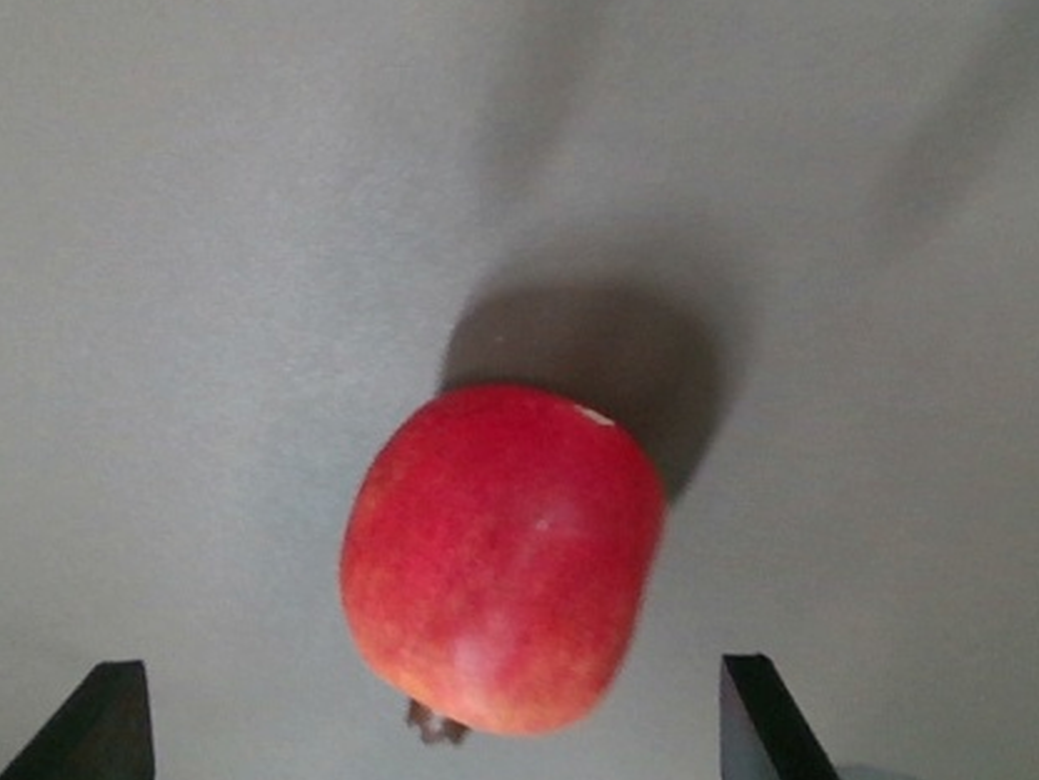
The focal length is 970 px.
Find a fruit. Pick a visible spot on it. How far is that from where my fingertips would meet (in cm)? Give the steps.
Where the fingertips would meet: at (436, 676), depth ~ 16.4 cm
Fruit: at (503, 533), depth ~ 18.9 cm
Forward = object depth - fingertip depth = 18.9 - 16.4 = 2.5 cm
Right of the fingertips ~ 1.1 cm
Down from the fingertips ~ -1.9 cm
Total distance = sqrt(forward**2 + right**2 + down**2) = sqrt(2.5**2 + 1.1**2 + (-1.9)**2) = 3.3 cm
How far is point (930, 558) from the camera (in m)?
0.249
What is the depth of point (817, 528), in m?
0.250
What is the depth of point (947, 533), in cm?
24.5
